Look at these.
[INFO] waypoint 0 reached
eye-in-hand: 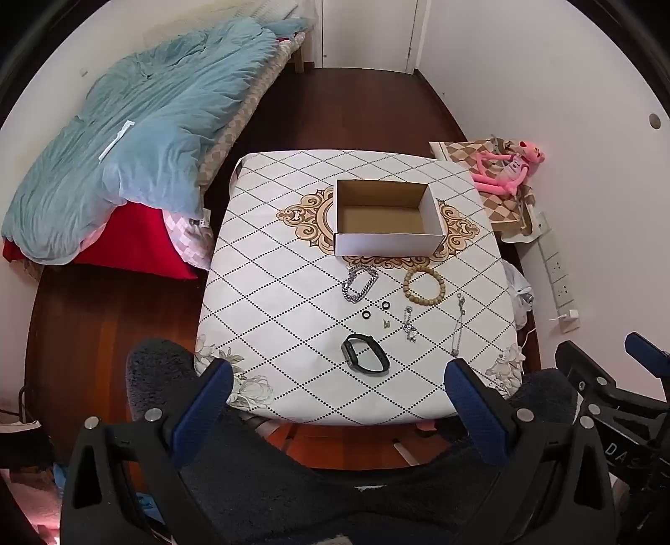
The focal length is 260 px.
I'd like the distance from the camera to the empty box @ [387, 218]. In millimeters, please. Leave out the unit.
471
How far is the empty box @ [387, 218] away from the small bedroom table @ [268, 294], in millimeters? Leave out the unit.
259
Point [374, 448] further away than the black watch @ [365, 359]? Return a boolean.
true
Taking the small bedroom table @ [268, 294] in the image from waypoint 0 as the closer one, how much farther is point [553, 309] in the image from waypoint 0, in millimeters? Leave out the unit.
245
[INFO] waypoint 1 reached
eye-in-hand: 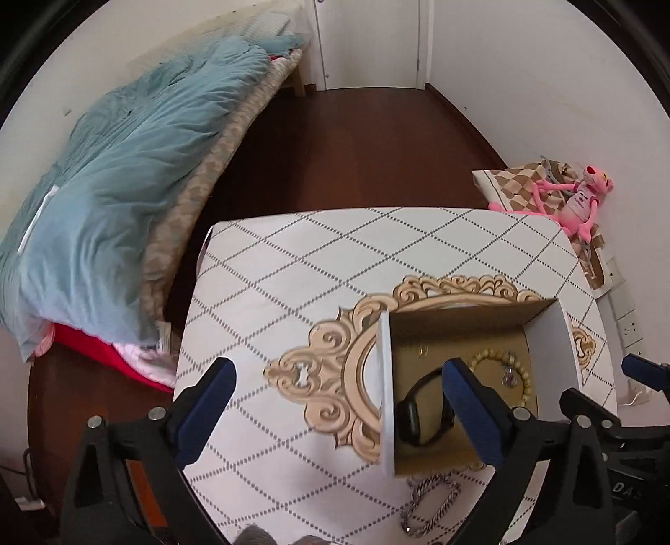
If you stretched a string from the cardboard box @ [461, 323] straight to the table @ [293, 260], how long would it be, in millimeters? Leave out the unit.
195
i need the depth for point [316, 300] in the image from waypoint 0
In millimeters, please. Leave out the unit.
406
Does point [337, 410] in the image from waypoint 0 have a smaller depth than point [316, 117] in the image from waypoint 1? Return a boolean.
true
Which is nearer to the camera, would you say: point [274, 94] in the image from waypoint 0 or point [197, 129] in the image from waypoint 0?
point [197, 129] in the image from waypoint 0
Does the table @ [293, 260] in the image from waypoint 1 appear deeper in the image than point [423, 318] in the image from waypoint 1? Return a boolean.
true
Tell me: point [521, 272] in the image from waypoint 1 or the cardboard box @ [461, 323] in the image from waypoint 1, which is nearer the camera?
cardboard box @ [461, 323] in the image from waypoint 1
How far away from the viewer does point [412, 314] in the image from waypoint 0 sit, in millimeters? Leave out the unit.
399
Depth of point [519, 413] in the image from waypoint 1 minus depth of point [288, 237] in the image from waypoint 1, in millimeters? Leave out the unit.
-255
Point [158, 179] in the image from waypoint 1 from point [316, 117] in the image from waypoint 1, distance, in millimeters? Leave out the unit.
1420
